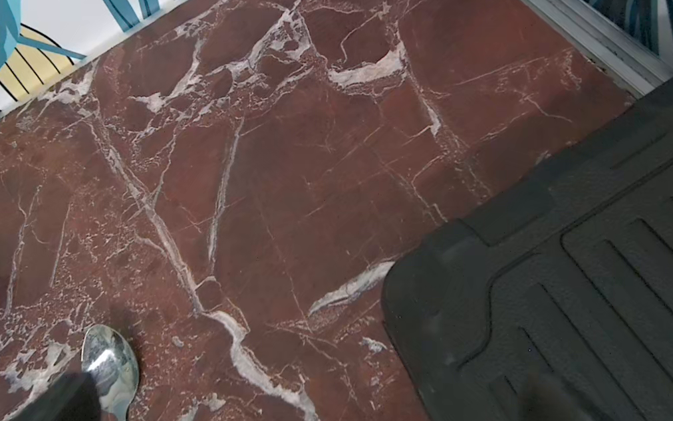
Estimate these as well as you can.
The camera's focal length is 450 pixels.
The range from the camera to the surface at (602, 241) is 0.21 metres.
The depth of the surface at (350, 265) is 0.31 metres.
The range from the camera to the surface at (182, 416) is 0.30 metres.
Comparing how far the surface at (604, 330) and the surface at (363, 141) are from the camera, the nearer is the surface at (604, 330).
